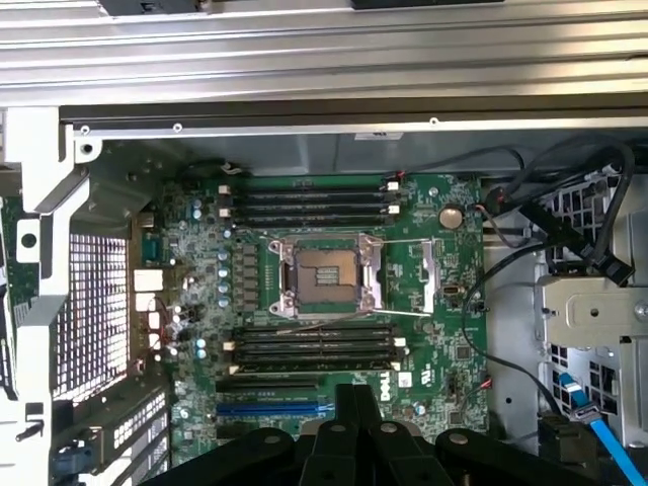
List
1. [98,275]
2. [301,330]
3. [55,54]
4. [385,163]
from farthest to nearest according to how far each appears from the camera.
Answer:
1. [55,54]
2. [301,330]
3. [385,163]
4. [98,275]

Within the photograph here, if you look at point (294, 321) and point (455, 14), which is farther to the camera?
point (455, 14)

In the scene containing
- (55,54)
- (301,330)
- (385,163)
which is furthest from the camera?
(55,54)

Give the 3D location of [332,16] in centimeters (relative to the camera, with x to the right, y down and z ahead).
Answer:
(0.9, -22.9, 39.1)

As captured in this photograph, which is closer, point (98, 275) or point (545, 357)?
point (98, 275)

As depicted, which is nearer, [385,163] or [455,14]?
[385,163]

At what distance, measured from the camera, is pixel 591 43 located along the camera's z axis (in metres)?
0.391

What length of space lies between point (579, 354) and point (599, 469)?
82 millimetres

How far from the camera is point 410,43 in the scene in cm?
39.1

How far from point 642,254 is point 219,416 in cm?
35.9

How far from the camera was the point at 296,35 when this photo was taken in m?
0.390

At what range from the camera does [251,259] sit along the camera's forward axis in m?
0.358

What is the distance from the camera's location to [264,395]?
0.356 m

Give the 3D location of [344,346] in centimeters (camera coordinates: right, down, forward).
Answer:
(1.9, 8.9, 35.8)

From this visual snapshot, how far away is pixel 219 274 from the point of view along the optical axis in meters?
0.358

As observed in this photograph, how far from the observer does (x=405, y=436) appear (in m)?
0.101

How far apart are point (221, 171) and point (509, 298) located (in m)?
0.289

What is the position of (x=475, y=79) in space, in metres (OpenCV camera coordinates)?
(0.150, -0.166, 0.390)

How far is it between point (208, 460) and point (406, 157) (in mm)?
258

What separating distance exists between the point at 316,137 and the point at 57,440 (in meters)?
0.230

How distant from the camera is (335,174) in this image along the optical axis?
362mm

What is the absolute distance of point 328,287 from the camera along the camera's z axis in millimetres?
358

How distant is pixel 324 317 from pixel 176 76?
0.273 m
